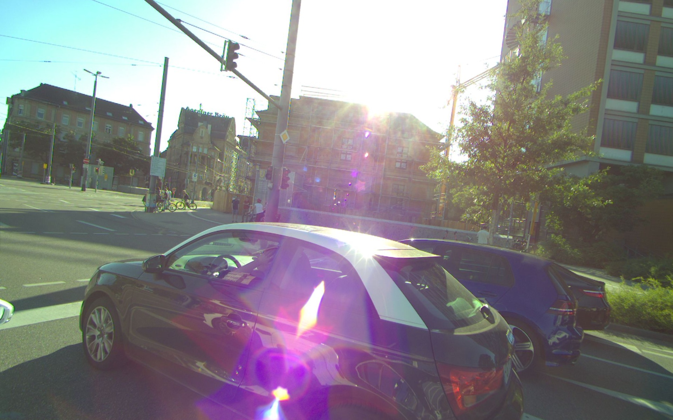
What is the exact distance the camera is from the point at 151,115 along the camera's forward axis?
23.8 meters

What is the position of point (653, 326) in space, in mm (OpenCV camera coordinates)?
(6963, 2275, 7641)

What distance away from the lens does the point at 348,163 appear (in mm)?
37260

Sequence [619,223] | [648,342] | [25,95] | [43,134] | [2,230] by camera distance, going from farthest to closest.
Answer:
[25,95]
[43,134]
[619,223]
[2,230]
[648,342]

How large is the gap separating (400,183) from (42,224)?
1242 inches

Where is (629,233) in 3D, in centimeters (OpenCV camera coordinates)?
(2194, 102, 2602)

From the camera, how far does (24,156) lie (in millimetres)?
69515

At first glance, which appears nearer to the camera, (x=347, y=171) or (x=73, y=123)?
(x=347, y=171)

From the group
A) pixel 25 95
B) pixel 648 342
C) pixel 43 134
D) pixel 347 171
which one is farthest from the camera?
pixel 25 95

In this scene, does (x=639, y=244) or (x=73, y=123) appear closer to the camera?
(x=639, y=244)

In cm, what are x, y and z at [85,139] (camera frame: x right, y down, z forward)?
(-5102, -1552, 6994)

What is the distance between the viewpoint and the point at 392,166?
125 feet

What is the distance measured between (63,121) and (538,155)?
9268 cm

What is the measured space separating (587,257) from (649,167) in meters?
10.4

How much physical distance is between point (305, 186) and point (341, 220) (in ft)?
59.7

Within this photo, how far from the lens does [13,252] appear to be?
7012mm

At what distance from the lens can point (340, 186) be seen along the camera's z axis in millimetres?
43551

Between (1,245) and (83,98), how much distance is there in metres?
90.8

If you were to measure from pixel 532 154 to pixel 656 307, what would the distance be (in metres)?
4.26

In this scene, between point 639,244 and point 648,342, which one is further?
point 639,244

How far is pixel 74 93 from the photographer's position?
77.4 meters

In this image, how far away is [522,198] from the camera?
924cm

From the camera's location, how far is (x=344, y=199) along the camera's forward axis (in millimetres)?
36348
